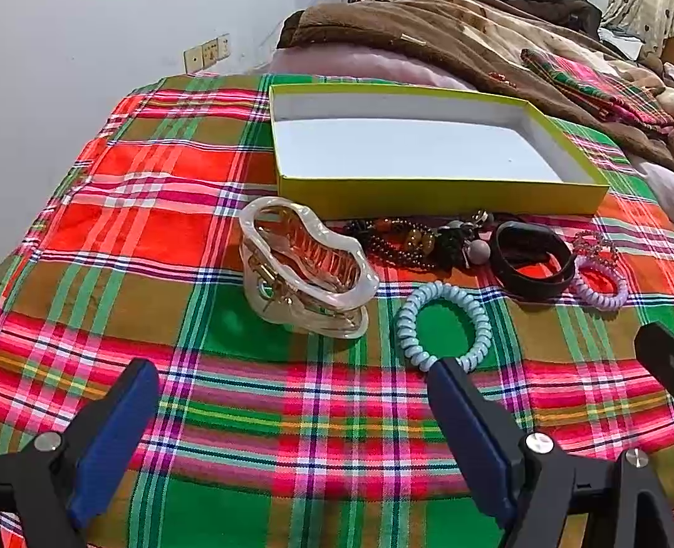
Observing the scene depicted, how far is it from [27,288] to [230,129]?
21.4 cm

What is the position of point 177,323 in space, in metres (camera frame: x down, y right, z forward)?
(0.026, -0.082, 0.187)

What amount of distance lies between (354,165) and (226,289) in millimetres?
145

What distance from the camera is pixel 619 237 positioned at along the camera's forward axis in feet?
0.892

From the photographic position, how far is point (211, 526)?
0.123 m

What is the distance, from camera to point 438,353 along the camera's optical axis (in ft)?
0.627

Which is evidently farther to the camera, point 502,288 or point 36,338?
point 502,288

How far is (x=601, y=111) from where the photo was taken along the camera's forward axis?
1.861 feet

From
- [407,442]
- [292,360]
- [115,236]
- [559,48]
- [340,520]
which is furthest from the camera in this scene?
[559,48]

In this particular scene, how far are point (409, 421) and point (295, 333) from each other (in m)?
0.070

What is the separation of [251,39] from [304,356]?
152.0cm

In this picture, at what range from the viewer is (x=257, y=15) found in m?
1.268

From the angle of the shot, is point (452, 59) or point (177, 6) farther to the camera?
point (177, 6)

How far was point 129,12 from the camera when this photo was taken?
0.748 m

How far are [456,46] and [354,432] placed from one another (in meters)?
0.663

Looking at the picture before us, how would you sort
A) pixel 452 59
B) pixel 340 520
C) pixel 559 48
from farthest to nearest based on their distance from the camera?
pixel 559 48, pixel 452 59, pixel 340 520

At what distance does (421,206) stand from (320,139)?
0.116 meters

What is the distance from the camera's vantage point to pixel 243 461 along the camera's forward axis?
5.67 inches

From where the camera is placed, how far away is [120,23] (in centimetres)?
74.1

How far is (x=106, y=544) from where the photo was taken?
0.353ft

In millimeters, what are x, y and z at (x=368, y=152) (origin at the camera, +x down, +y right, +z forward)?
(-98, 27, 302)

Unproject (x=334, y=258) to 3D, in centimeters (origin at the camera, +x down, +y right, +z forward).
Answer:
(-0.8, -0.1, 20.3)

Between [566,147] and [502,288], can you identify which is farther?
[566,147]
